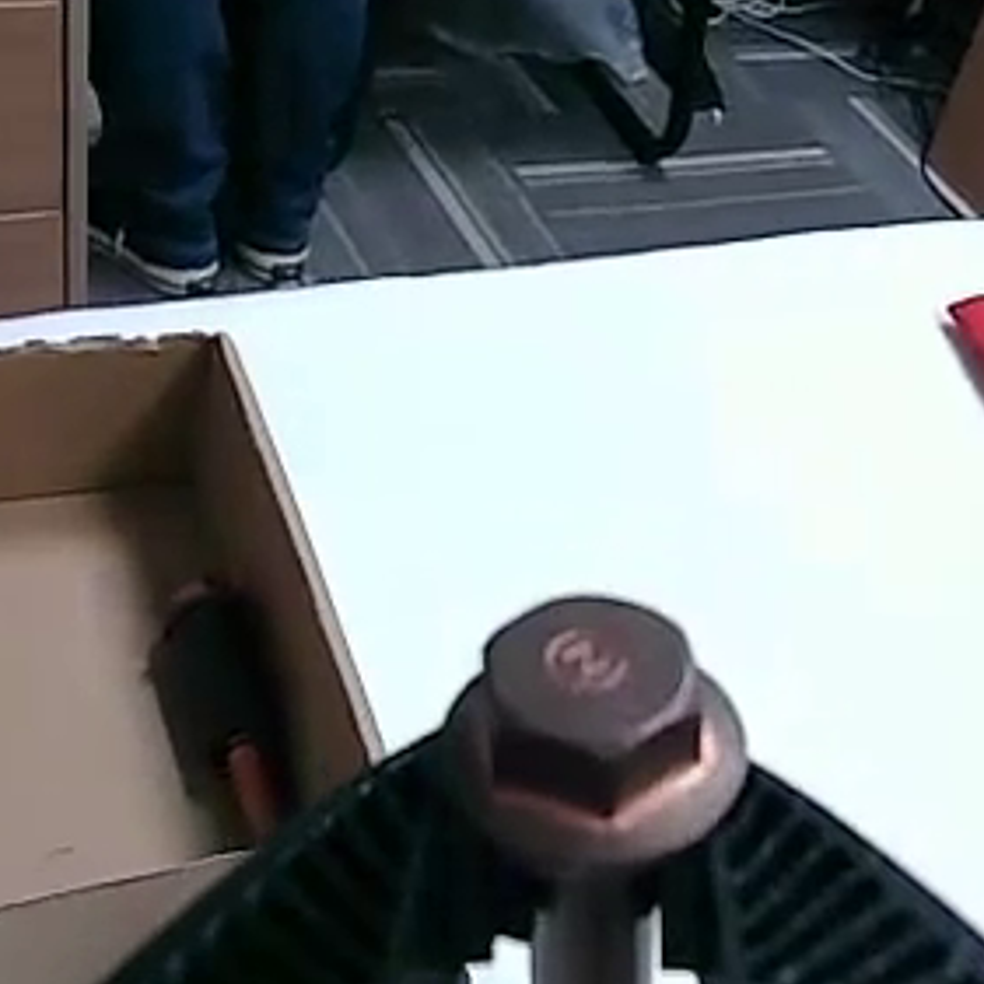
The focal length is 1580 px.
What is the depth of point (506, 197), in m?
1.965
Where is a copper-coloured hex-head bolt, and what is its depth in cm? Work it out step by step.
Pixel: (604, 754)
Endpoints: (515, 625), (664, 854)
Span in the image = sqrt((664 - 515)^2 + (854 - 625)^2) = 273 px
Real span: about 2.0 cm
Distance = focal length * real span / span in the image = 1580 * 2.0 / 273 = 11.6 cm
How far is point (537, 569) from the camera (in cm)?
43.8
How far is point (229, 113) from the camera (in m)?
1.584
